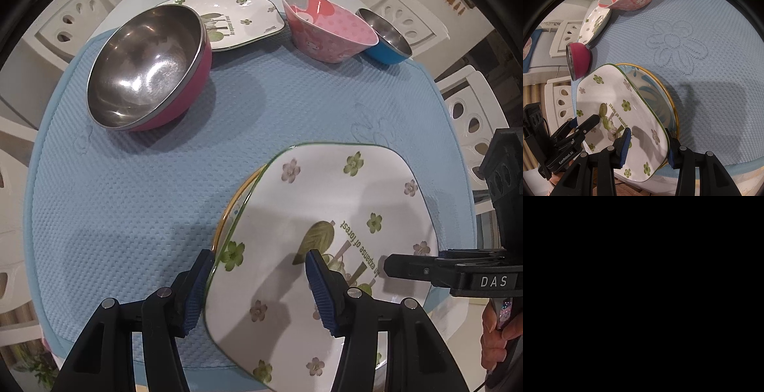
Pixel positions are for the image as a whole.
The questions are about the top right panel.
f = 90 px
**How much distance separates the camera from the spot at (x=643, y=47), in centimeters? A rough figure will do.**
12 cm

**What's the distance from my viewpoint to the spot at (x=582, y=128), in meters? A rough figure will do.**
0.12 m

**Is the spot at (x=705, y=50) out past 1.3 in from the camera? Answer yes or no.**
Yes

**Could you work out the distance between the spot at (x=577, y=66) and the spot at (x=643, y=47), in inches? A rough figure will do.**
6 in

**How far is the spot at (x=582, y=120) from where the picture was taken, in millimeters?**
156 mm

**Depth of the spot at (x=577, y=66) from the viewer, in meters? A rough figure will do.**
0.16 m

